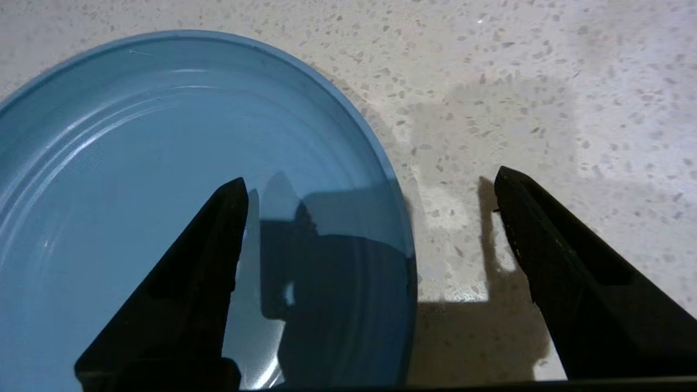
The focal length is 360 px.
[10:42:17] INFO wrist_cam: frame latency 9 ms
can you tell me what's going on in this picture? a blue plate sits on a pale speckled surface, with two black gripper fingers reaching in from the bottom and casting shadows.
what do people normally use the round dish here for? it's normally used for serving or eating food.
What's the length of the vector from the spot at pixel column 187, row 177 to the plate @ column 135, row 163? 3.0cm
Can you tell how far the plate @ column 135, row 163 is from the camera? 16.8cm
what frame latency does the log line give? the log gives a frame latency of 9 ms.
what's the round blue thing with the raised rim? it looks like a blue plate.
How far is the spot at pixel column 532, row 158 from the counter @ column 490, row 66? 4.3cm
